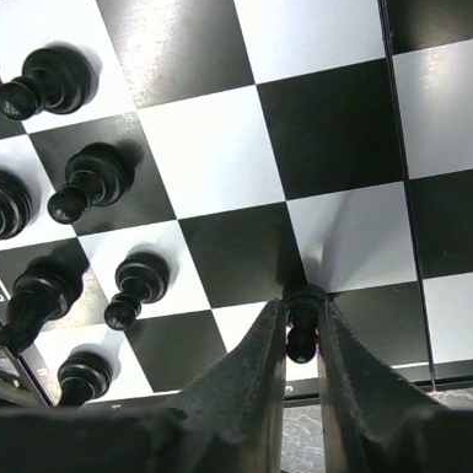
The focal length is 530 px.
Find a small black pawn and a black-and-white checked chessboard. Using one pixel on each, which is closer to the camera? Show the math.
Small black pawn: at (143, 274), depth ≈ 15.4 cm
Black-and-white checked chessboard: at (413, 130), depth ≈ 13.2 cm
Comparison: 13.2 < 15.4
Answer: black-and-white checked chessboard
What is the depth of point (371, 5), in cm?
11.8
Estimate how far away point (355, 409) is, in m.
0.075
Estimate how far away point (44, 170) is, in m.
0.144
